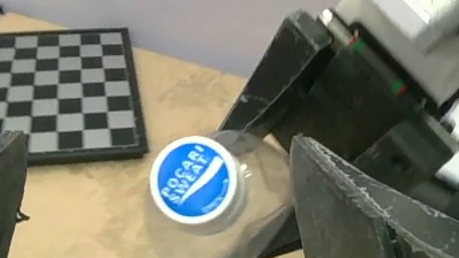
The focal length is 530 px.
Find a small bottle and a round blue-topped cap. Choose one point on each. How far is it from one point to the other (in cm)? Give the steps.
Small bottle: at (220, 199), depth ≈ 16.6 cm
Round blue-topped cap: at (193, 172), depth ≈ 17.0 cm
Difference in the image plane ≈ 1.1 cm
Depth difference = 17.0 − 16.6 = 0.4 cm
Straight-line distance = √(difference in the image plane² + depth difference²) = √(1.1² + 0.4²) = 1.2 cm
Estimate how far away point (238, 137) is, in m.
0.222
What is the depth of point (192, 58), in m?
0.933
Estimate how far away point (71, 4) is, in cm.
97.8
